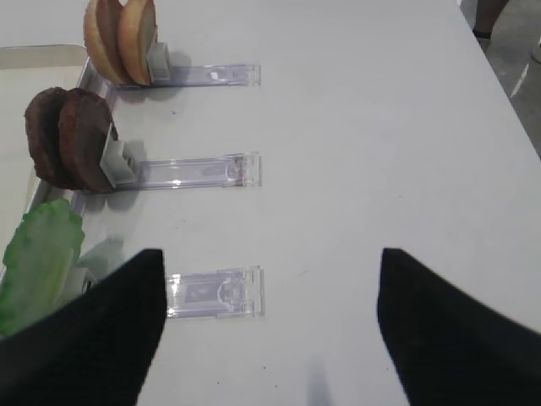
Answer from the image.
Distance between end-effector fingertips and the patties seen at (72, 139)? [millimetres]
about 259mm
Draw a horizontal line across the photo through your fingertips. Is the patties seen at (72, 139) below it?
no
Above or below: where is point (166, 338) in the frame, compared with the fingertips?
below
